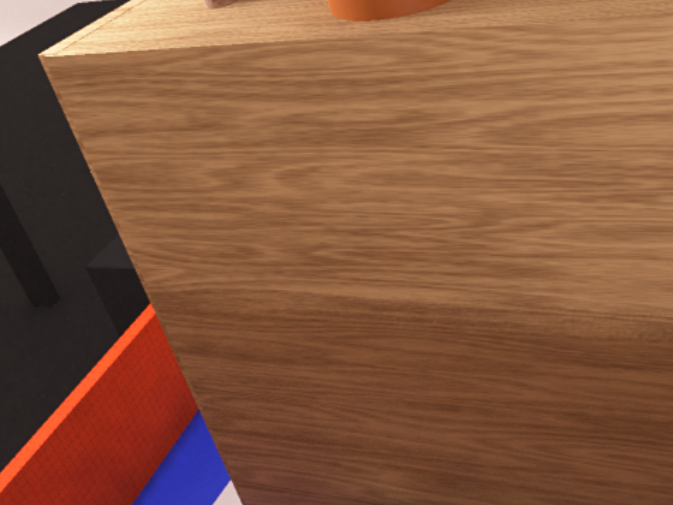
Query: How far off is the spot at <164, 75> from the spot at <586, 297>?
[A] 18.8 inches
[B] 13.3 inches
[C] 26.4 inches
[D] 37.1 inches
Result: B
Query: Does the gap between the lens and the spot at <164, 75> exceed 10 inches?
[A] Yes
[B] No
Result: A
Query: What's the length of the vector from the spot at <521, 309> to the spot at <405, 125>?
[A] 1.7 inches
[B] 12.6 inches
[C] 3.3 inches
[D] 6.4 inches
Result: D
